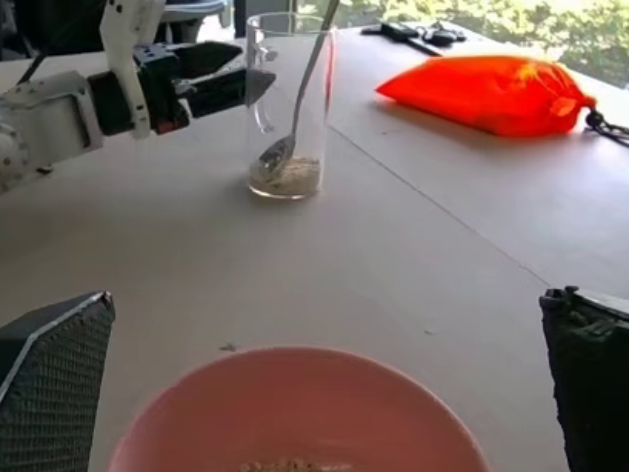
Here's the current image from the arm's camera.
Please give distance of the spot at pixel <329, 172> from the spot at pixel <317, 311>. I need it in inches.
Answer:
7.5 in
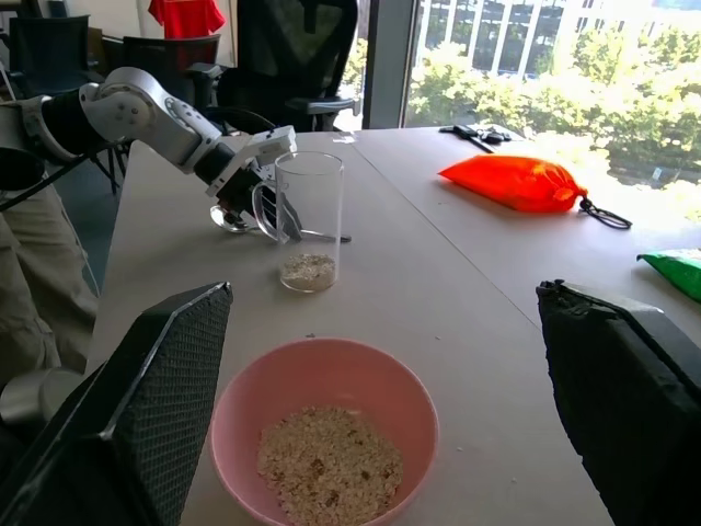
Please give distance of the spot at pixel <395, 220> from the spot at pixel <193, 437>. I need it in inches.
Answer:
20.9 in
